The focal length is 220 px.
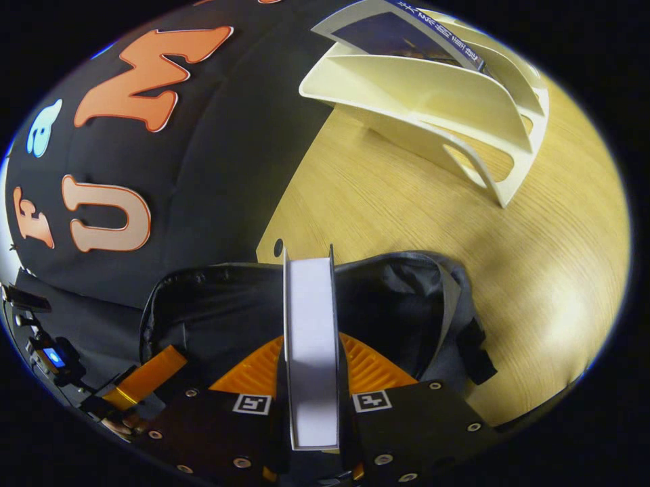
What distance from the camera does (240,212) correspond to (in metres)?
0.604

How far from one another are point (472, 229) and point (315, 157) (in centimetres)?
42.7

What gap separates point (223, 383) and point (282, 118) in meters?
0.574

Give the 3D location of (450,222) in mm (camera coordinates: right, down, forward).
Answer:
(160, -31, 240)

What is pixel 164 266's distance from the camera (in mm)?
578

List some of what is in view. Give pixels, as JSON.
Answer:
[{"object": "bookshelf", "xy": [431, 88]}]

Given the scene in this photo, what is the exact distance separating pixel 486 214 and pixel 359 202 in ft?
0.732

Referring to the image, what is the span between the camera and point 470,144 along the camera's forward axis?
0.667 feet

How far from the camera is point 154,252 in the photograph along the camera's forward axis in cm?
51.8

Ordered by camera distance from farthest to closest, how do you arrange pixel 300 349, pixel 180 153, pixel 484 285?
pixel 180 153 → pixel 484 285 → pixel 300 349

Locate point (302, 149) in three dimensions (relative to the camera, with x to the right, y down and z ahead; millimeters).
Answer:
(-56, -299, 552)

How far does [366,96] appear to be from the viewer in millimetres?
233

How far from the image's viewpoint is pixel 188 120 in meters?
0.329

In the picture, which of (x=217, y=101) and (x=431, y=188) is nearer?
(x=431, y=188)

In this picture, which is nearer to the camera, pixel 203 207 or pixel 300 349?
pixel 300 349

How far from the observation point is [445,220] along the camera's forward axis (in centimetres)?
24.5

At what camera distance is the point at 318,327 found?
0.122 meters

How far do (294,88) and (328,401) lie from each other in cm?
61.6
